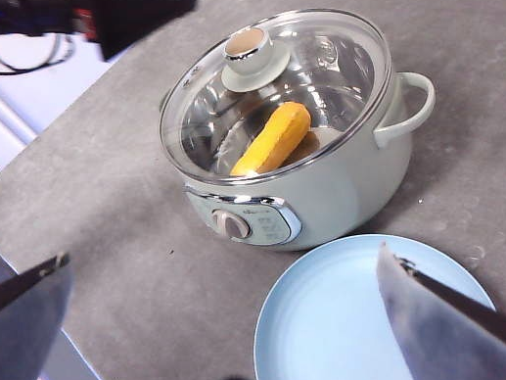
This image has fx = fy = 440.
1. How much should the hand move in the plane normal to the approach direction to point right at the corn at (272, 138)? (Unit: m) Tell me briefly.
Move 0.047 m right and 0.056 m down.
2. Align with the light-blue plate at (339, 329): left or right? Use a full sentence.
To line up with the light-blue plate at (339, 329), the gripper must shift right.
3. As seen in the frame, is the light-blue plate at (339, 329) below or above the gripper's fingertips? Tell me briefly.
In the frame, the light-blue plate at (339, 329) is below the gripper's fingertips.
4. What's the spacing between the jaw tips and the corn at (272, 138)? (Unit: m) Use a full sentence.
The distance from the fingertips to the corn at (272, 138) is 0.346 m.
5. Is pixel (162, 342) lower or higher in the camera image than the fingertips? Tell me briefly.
Pixel (162, 342) is lower in the camera image.
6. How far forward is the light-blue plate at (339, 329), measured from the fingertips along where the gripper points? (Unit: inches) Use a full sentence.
Ignoring sideways offset, the light-blue plate at (339, 329) is ahead of the fingertips along the approach axis by 8.0 in.
